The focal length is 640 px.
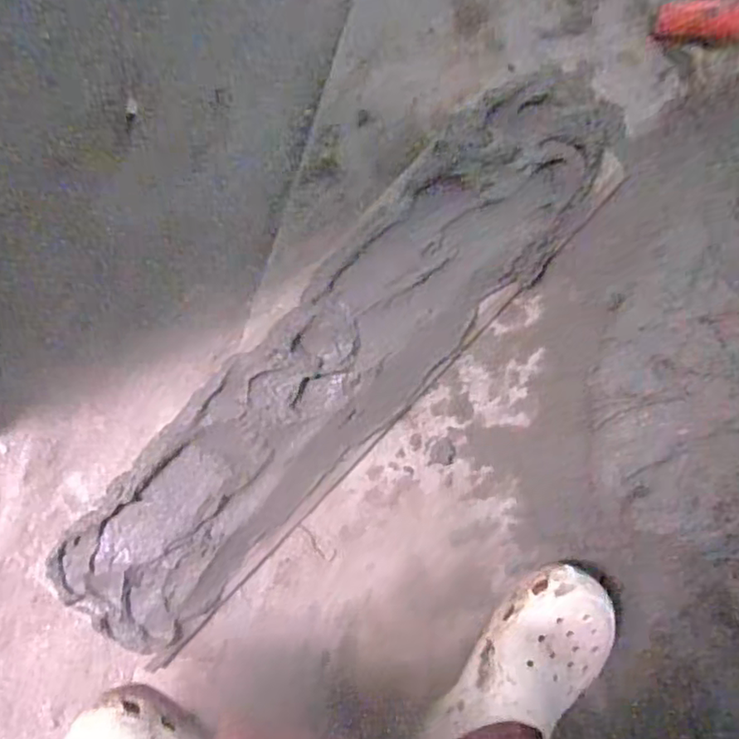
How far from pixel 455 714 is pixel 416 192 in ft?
1.456

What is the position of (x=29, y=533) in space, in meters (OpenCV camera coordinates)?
(-0.294, 0.145, 0.526)

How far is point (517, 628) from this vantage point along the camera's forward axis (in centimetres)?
51.9

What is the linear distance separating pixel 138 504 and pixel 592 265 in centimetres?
44.2

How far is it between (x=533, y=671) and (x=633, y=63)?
52.9 centimetres

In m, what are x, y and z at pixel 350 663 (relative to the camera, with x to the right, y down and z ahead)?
(-0.017, 0.275, 0.557)

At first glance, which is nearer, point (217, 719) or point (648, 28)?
point (217, 719)

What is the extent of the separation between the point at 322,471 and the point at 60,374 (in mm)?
236

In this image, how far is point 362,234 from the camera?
21.83 inches

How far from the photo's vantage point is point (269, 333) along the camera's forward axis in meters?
0.537

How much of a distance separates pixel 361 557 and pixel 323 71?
0.412 meters

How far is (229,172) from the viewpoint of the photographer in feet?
1.853

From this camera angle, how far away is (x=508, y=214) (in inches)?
22.40

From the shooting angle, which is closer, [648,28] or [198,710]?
[198,710]

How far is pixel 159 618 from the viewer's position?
50.9 centimetres

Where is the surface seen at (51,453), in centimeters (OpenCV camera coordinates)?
(-27.3, 7.6, 53.5)

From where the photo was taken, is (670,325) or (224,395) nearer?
(224,395)

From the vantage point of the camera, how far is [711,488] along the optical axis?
1.795 feet

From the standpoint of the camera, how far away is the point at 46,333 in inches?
21.11

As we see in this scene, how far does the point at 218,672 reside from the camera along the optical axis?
53.6 cm

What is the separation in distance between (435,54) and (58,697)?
643mm
